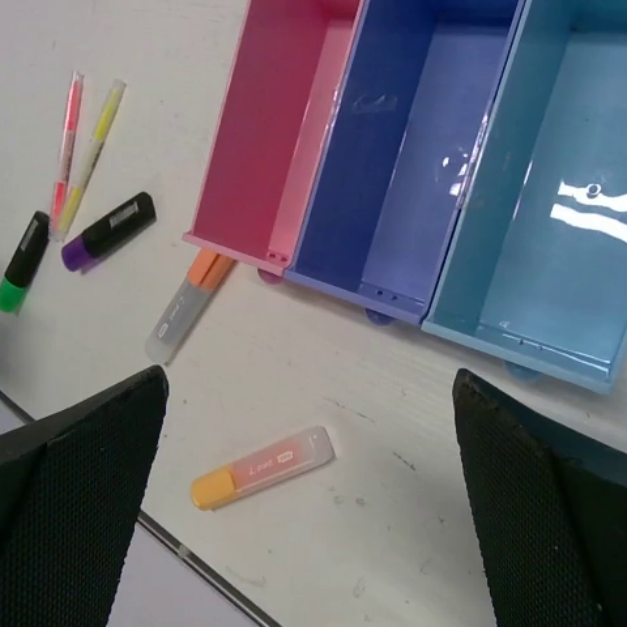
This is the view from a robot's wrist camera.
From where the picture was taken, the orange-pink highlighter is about 33 centimeters away.
